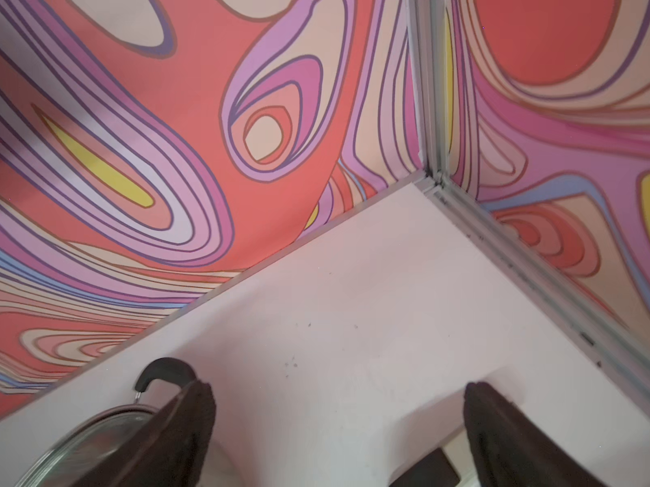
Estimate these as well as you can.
- the lid at x=103, y=433 forward distance from tips along the tool axis: 110 millimetres.
- left-right and up-down from the gripper axis to the lid at x=103, y=433: 260 millimetres to the left / 211 millimetres down.
